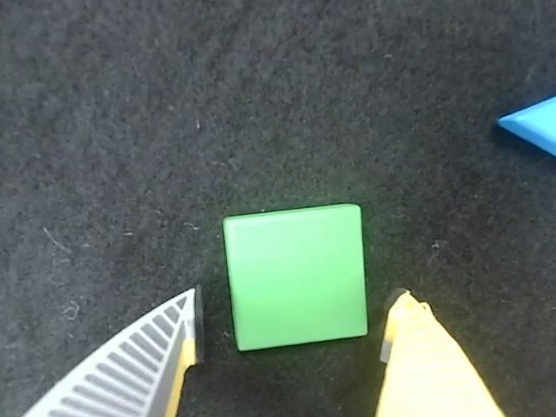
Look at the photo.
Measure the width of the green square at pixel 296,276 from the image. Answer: 3.8 cm or so.
